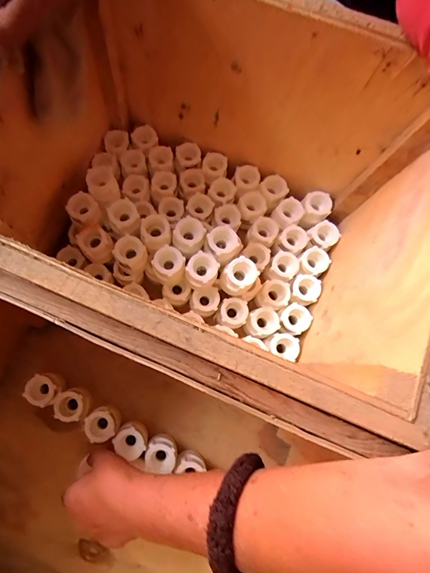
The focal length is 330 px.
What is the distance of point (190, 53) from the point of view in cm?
35.8

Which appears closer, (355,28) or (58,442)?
(355,28)

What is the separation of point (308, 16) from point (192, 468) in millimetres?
466

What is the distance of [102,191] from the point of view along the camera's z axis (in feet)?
1.341

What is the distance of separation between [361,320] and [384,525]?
18.9 cm

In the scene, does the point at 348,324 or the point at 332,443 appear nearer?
the point at 332,443

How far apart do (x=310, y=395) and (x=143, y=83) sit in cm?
41.1

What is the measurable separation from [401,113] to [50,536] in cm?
62.1

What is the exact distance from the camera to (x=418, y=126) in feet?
1.100

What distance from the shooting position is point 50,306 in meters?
0.214

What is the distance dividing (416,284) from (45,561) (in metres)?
0.511

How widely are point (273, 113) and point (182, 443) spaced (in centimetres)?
42.6

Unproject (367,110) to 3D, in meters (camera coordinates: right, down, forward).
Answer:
(0.148, -0.175, 0.354)

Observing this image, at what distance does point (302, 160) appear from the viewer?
45.0cm

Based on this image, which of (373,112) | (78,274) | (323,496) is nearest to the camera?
(323,496)

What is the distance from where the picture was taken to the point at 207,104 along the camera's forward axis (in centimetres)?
41.1

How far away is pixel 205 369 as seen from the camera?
0.221 metres

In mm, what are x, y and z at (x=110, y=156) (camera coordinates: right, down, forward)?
(-156, -190, 467)

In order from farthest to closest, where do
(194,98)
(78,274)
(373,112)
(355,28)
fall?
(194,98), (373,112), (355,28), (78,274)

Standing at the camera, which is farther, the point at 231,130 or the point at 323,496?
the point at 231,130

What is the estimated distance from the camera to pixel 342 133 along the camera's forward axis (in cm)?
39.1

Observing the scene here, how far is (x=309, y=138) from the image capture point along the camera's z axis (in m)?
0.413

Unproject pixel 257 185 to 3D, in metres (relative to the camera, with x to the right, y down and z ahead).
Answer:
(0.056, -0.144, 0.484)
